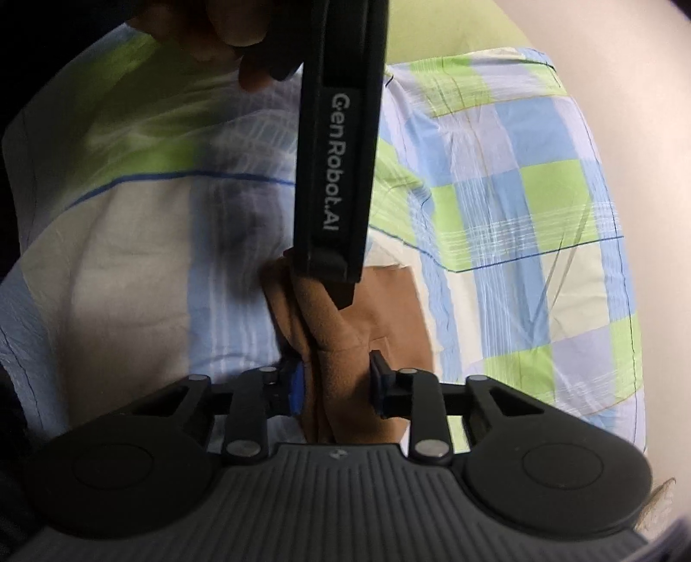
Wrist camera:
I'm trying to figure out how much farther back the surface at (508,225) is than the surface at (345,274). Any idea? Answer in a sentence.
Subtracting the depth of the surface at (345,274) from that of the surface at (508,225) gives 43.9 centimeters.
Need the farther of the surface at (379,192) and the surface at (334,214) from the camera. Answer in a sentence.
From the camera's viewpoint, the farther of the surface at (379,192) and the surface at (334,214) is the surface at (379,192).
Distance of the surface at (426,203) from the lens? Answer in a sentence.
In this image, the depth of the surface at (426,203) is roughly 46.2 centimeters.
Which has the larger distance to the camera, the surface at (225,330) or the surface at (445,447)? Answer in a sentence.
Of the surface at (225,330) and the surface at (445,447), the more remote from the camera is the surface at (225,330).
